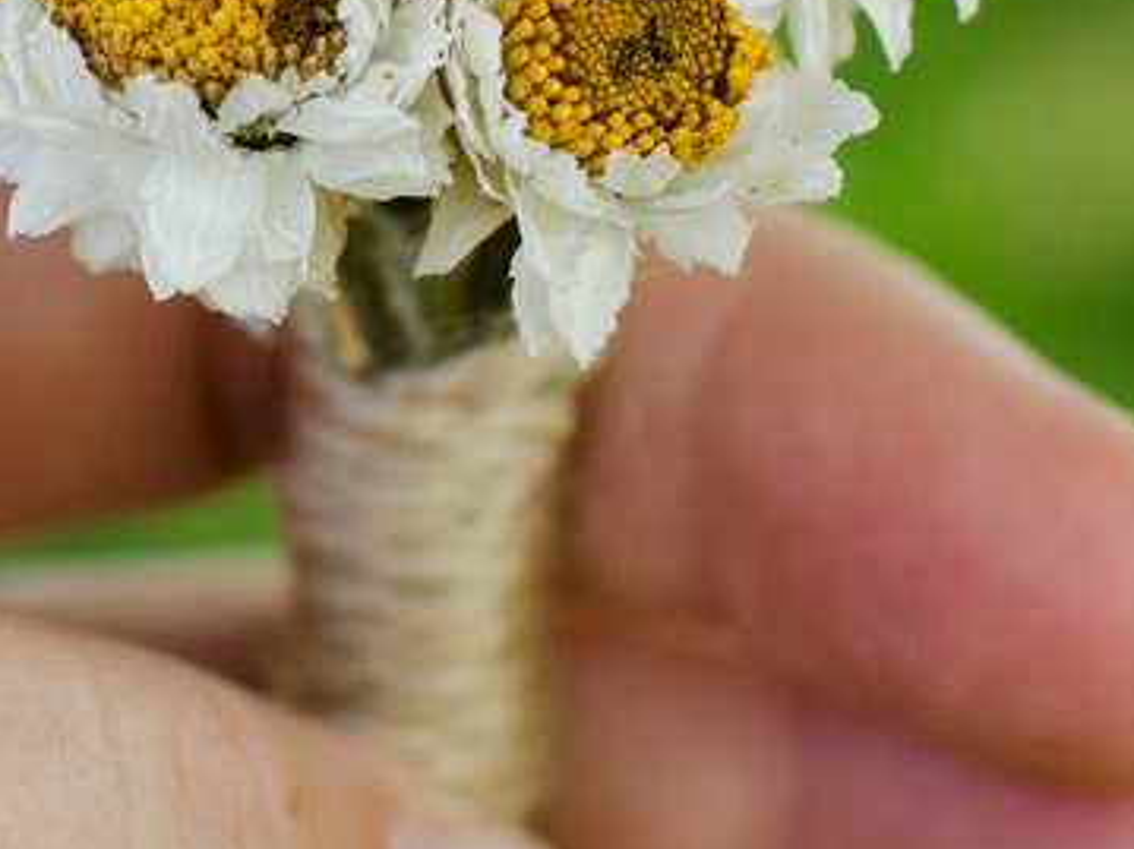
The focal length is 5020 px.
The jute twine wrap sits 28.4 centimetres from the camera.
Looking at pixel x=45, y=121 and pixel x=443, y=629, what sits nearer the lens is pixel x=45, y=121.
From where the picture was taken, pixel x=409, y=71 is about 22.7 centimetres away.
